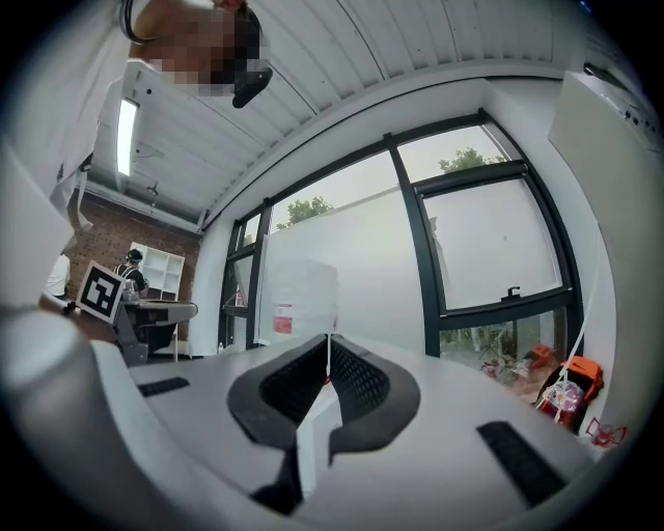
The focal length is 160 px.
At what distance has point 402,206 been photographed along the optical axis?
1005 mm

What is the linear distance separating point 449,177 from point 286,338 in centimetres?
123.1

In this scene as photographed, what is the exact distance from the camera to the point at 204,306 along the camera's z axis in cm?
186.4

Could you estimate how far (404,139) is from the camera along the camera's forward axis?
1.080 m

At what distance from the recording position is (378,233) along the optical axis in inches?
41.83

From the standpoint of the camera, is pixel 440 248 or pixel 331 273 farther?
pixel 440 248

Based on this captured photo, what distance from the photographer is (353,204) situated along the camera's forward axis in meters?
1.242

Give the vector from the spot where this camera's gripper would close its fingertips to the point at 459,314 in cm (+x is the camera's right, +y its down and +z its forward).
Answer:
(64.7, 21.7, 54.1)

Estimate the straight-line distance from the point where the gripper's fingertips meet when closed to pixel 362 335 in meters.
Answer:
0.967

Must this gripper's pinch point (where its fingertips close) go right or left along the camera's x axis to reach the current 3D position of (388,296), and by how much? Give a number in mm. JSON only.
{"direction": "right", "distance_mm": 349}

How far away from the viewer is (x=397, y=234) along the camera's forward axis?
3.217ft

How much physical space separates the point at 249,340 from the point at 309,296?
1.461 m

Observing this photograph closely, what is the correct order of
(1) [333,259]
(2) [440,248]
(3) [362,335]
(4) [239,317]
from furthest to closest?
(4) [239,317] → (1) [333,259] → (3) [362,335] → (2) [440,248]

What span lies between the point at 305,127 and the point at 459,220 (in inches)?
59.62

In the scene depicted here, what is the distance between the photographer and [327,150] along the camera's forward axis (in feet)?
4.401

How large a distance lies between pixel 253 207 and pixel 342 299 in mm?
1978

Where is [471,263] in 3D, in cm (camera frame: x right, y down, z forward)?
(75.5, 1.2, 69.1)

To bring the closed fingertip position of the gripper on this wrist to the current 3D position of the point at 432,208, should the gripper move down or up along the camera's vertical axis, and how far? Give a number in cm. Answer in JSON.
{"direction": "up", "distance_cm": 38.5}

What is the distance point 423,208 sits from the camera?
862 millimetres

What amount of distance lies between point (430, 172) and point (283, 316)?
50.98 inches

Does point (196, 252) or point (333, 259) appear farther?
point (196, 252)

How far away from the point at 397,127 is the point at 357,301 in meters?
1.483

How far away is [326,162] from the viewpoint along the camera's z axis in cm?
146.4

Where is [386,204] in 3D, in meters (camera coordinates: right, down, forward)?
(0.391, -0.416, 1.075)

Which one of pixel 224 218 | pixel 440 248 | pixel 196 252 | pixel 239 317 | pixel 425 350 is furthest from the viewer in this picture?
pixel 196 252

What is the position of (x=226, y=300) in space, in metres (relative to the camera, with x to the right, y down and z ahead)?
(-1.611, 0.587, 2.082)

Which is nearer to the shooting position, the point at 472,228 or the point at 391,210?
the point at 472,228
